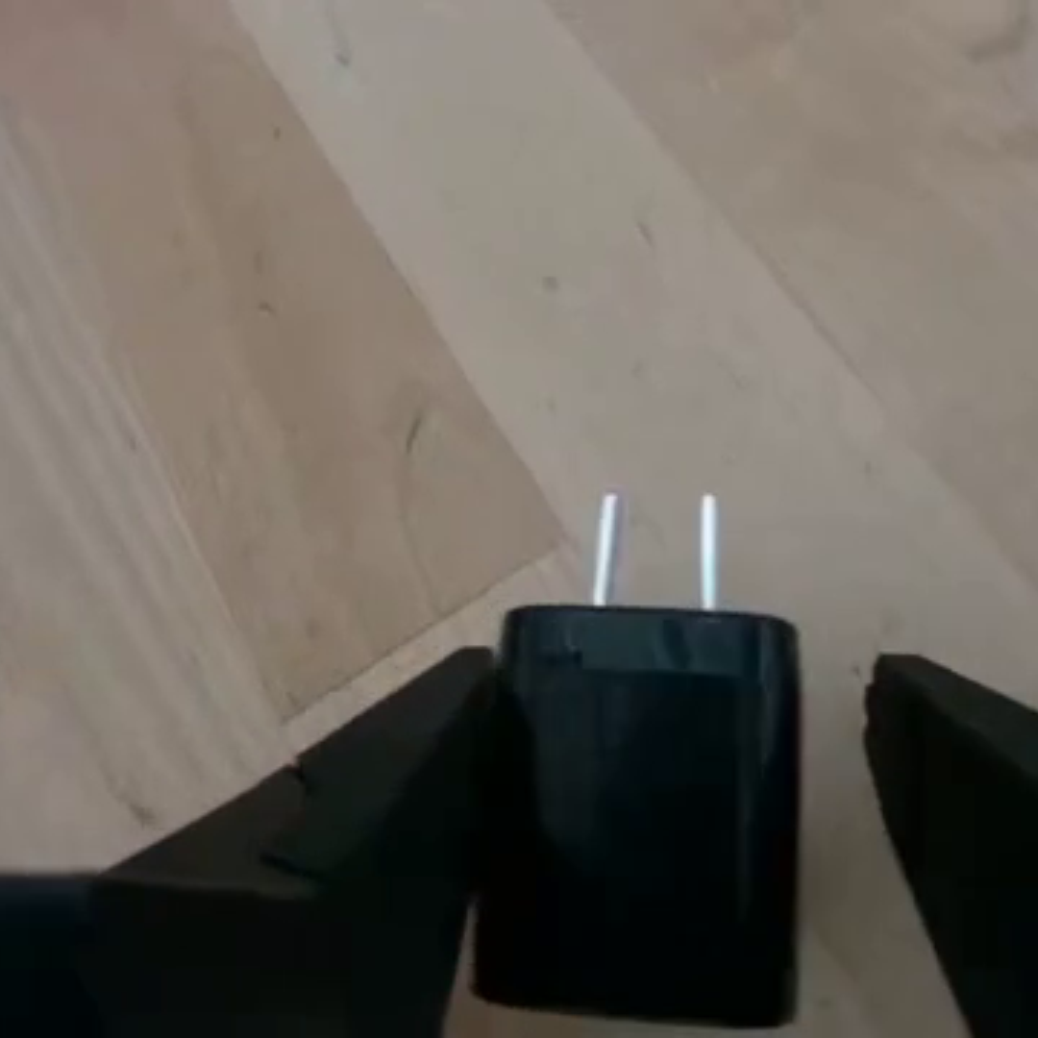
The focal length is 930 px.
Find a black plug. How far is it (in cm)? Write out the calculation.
Location: (644, 768)
Edge pixels: (494, 756), (797, 762)
Apparent span = sqrt((797 - 494)^2 + (762 - 756)^2) = 303 px
True span: about 3.0 cm
Depth = focal length * true span / apparent span = 930 * 3.0 / 303 = 9.2 cm
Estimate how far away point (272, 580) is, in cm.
13.6
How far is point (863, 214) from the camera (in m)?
0.141
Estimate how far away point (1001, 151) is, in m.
0.140
